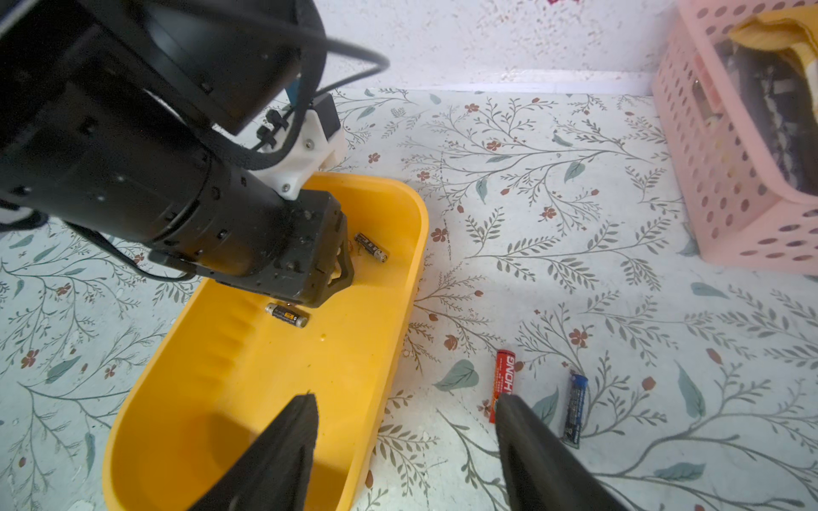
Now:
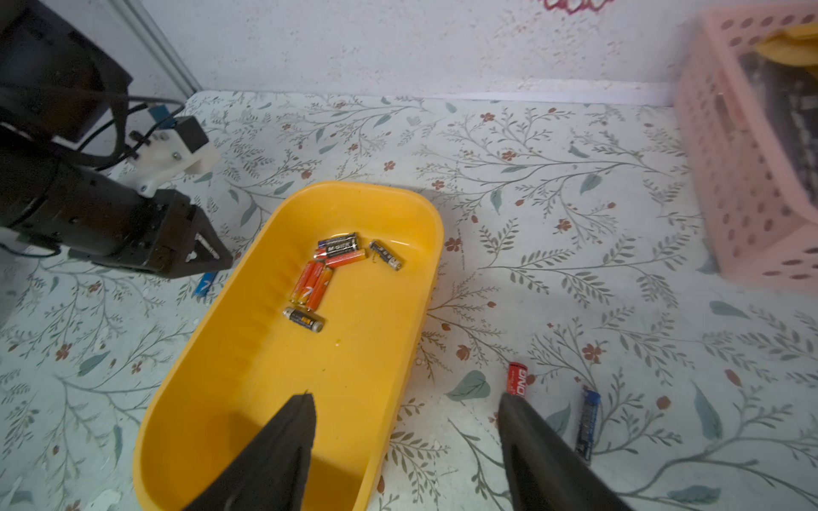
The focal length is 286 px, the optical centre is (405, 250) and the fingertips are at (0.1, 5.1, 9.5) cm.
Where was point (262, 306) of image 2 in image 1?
[243, 302]
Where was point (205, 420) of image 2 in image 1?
[182, 422]
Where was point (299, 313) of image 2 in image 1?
[282, 309]
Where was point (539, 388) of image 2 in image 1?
[527, 375]
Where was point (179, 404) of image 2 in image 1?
[154, 407]
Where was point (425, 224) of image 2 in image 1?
[410, 214]
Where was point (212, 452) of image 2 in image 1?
[190, 455]
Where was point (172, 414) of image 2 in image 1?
[146, 417]
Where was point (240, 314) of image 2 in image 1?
[219, 312]
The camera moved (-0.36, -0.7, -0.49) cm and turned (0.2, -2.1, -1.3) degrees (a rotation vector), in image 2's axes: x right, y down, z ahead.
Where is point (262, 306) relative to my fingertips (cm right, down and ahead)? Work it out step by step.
In image 1: (243, 302)
Lens distortion: small
Corrected for the turn = (243, 302) rotated by (-0.2, 2.1, 1.3) degrees = (255, 298)
Shift in y = 298 - 306 = -8 px, too small to triangulate
Depth ≈ 26.6 cm
Right of the camera ≈ -13.3 cm
Down from the camera ≈ 4.9 cm
Offset = (right, down, depth) - fingertips = (-13.3, 4.9, 26.6) - (0.1, 5.1, 9.5) = (-13.4, -0.2, 17.1) cm
Between the fingers? no
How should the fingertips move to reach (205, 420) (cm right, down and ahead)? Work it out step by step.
In image 1: (182, 422)
Lens distortion: small, but non-square pixels can throw off triangulation
Depth ≈ 22.5 cm
Right of the camera ≈ -15.8 cm
Down from the camera ≈ 12.5 cm
Offset = (right, down, depth) - fingertips = (-15.8, 12.5, 22.5) - (0.1, 5.1, 9.5) = (-15.9, 7.4, 13.0) cm
Between the fingers? no
